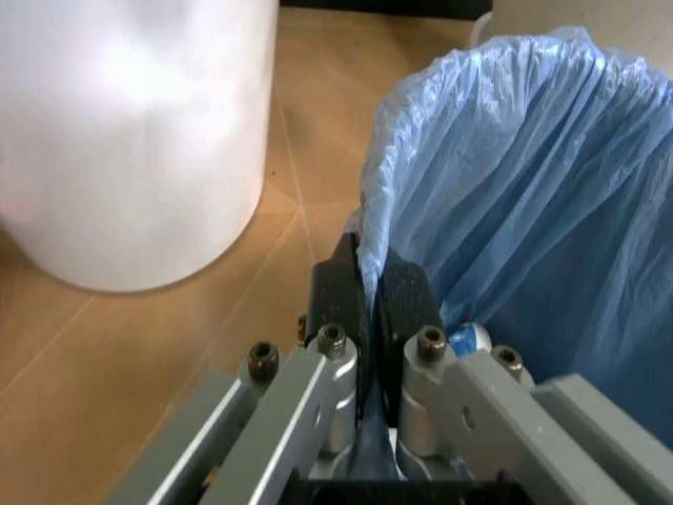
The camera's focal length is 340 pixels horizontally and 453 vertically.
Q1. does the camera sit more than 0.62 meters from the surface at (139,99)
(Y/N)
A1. N

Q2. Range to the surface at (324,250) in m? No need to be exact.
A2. around 0.51 meters

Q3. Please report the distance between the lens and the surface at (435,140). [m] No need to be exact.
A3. around 0.15 meters

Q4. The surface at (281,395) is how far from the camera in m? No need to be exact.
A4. around 0.07 meters

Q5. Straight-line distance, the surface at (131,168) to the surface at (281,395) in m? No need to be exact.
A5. around 0.30 meters

